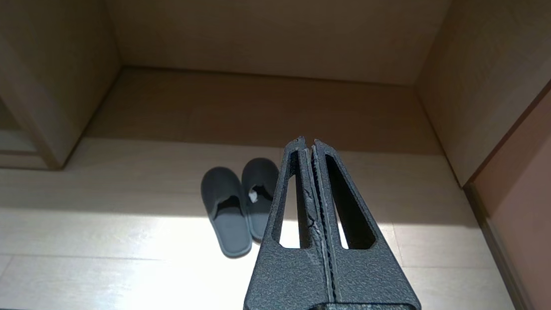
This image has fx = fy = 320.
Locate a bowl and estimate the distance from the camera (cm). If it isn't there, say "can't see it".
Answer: can't see it
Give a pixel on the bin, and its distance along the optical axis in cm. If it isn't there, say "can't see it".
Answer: can't see it
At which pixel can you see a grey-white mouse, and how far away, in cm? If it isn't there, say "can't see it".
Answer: can't see it
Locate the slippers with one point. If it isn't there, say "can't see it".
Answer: (241, 205)
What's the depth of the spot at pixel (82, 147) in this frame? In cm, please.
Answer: 98.5
